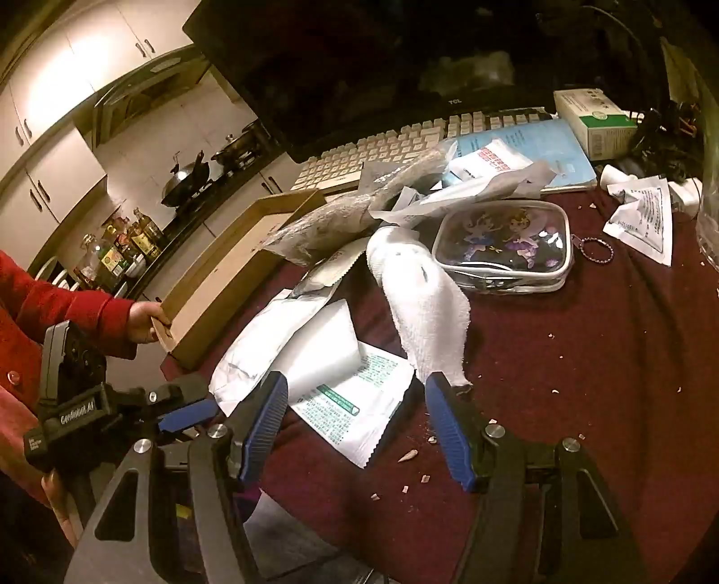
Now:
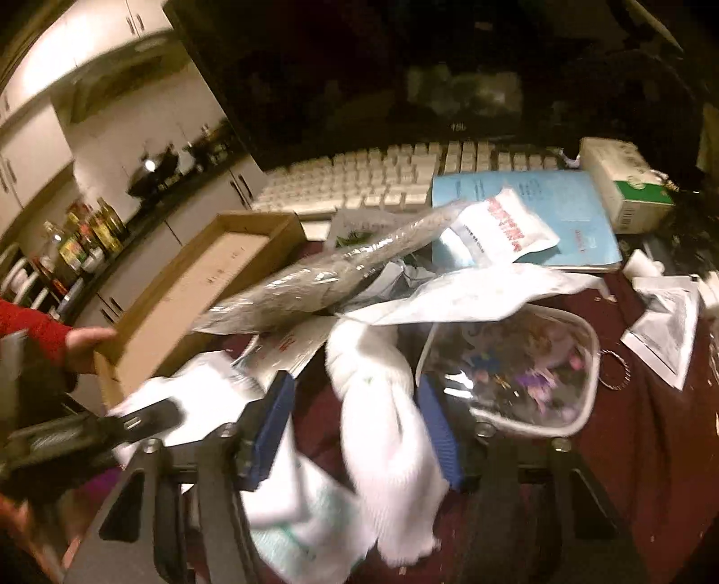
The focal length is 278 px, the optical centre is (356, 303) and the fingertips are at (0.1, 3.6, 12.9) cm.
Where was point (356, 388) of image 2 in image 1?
[389, 260]
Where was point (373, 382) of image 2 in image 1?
[402, 254]
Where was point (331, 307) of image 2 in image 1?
[367, 230]
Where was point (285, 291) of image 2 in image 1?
[334, 210]
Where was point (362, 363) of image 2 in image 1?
[392, 247]
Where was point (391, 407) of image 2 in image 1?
[417, 264]
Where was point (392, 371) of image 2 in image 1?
[415, 246]
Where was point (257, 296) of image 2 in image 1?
[312, 217]
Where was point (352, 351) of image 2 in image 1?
[384, 243]
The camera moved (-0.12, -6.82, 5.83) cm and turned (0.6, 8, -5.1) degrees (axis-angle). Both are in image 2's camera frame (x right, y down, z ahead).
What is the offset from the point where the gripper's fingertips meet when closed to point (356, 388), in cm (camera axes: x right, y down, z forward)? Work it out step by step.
Match in image 1: (389, 260)
Lens distortion: small
With the camera's turn undone = (389, 260) rotated by (-0.6, -8, 5.1) degrees = (354, 265)
Parallax in y = 265 - 388 = -123 px
Pixels from centre = 265 - 303 = -38 px
Depth = (focal length * move down - pixels from centre * move ahead) / parallax = (278 * (-6.82) - (-38) * 5.83) / (-123) = (-1895.96 - (-221.54)) / (-123) = -1674.42 / (-123) = 13.6 cm
Right of the camera = (x - centre x) * depth / focal length = (356 - 356) * 13.6 / 278 = 0.0 cm
Down from the camera = (y - centre y) * depth / focal length = (388 - 303) * 13.6 / 278 = 4.2 cm
From the fingertips = (right, down, depth) - fingertips = (0.0, 4.2, 13.6) - (0.1, 3.6, 12.9) = (-0.1, 0.6, 0.7) cm
Is that point where the fingertips would close? maybe
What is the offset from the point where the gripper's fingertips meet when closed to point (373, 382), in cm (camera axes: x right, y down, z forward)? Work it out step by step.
Match in image 1: (402, 254)
Lens distortion: small
With the camera's turn undone = (402, 254) rotated by (-0.6, -8, 5.1) degrees = (367, 260)
Parallax in y = 260 - 382 = -122 px
Pixels from centre = 260 - 303 = -43 px
Depth = (focal length * move down - pixels from centre * move ahead) / parallax = (278 * (-6.82) - (-43) * 5.83) / (-122) = (-1895.96 - (-250.69)) / (-122) = -1645.27 / (-122) = 13.5 cm
Right of the camera = (x - centre x) * depth / focal length = (373 - 356) * 13.5 / 278 = 0.8 cm
Down from the camera = (y - centre y) * depth / focal length = (382 - 303) * 13.5 / 278 = 3.8 cm
From the fingertips = (right, down, depth) - fingertips = (0.8, 3.8, 13.5) - (0.1, 3.6, 12.9) = (0.7, 0.2, 0.6) cm
Is that point where the fingertips would close? yes
